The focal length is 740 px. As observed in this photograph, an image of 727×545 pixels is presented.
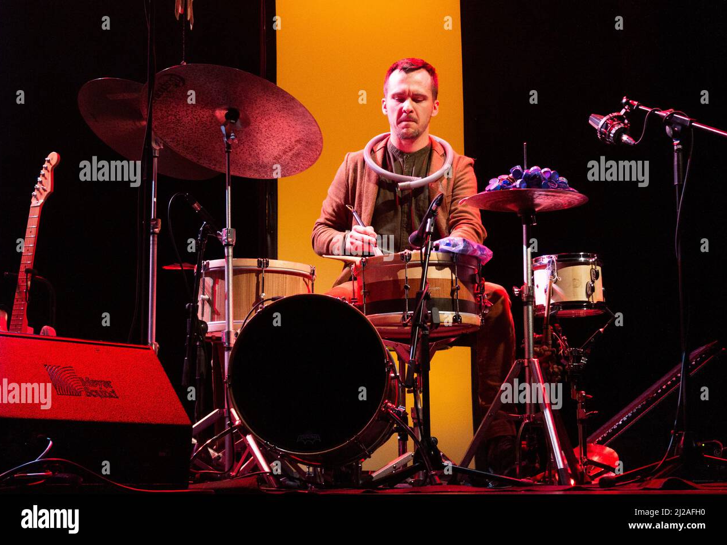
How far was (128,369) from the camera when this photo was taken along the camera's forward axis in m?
2.28

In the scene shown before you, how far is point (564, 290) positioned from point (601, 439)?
3.40 feet

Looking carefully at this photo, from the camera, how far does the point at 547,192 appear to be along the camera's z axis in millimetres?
3387

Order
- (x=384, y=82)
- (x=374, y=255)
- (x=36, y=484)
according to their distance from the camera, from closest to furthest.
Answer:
(x=36, y=484) < (x=374, y=255) < (x=384, y=82)

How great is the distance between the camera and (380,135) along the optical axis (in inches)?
172

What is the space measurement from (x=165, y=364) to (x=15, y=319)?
1.37 metres

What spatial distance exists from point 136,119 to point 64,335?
1.56m

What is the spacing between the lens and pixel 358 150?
5.04 meters

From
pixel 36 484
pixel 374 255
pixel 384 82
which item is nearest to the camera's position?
pixel 36 484

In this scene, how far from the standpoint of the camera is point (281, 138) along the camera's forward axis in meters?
3.48

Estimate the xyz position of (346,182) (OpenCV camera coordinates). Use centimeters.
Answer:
(-10, -55, 448)

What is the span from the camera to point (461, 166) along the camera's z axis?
441cm

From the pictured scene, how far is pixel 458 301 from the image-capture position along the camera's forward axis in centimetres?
340

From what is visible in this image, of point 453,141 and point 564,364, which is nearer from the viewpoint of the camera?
point 564,364

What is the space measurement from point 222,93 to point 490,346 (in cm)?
192

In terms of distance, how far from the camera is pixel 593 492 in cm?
176

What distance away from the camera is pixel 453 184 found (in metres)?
4.38

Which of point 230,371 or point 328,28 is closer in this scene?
point 230,371

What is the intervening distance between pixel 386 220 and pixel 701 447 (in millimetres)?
2314

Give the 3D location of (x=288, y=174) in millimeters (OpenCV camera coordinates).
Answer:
(-374, -490, 3691)

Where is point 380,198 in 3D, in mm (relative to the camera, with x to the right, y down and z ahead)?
(102, -441, 4398)

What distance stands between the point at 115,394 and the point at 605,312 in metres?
3.04
